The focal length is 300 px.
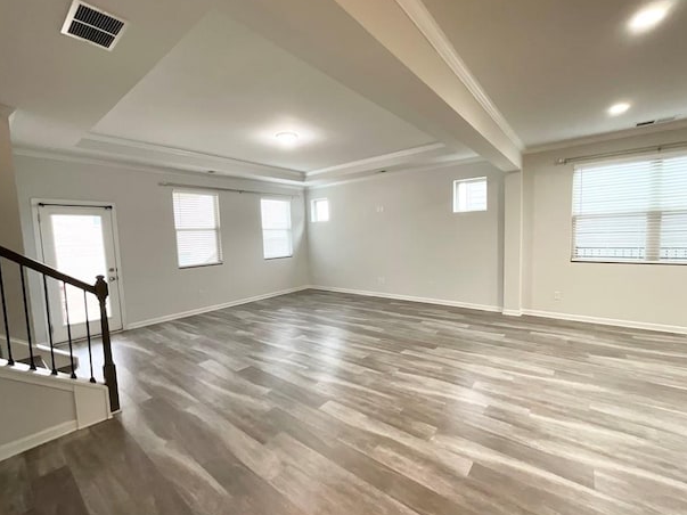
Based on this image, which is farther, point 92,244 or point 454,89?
point 92,244

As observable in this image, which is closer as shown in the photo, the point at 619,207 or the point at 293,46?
the point at 293,46

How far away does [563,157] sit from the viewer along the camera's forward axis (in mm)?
4618

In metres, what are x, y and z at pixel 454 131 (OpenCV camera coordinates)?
(1.11, -1.27, 3.05)

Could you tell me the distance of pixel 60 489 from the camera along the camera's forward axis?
182 centimetres

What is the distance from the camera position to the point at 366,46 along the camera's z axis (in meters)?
1.60

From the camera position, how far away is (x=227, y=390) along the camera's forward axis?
2935mm

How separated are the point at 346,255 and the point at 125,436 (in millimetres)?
5582

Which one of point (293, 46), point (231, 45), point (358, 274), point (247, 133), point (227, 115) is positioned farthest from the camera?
point (358, 274)

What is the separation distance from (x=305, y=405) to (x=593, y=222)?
190 inches

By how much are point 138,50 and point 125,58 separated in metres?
0.17

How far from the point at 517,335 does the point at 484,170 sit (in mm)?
2877

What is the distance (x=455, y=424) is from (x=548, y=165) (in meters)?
4.35

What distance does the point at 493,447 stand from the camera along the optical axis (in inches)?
81.4

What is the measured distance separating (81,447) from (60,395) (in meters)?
0.42

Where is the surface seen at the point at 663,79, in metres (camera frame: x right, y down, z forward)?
(2.80, -1.56, 2.64)

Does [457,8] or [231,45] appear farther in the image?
[231,45]

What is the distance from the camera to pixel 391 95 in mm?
2212

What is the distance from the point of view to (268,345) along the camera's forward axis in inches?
161

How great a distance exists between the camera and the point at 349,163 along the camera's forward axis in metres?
6.16

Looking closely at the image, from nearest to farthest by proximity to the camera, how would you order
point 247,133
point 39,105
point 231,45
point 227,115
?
point 231,45
point 39,105
point 227,115
point 247,133

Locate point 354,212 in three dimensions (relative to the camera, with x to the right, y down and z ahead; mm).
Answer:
(269, -1057, 7155)

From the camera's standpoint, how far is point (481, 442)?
2115 millimetres
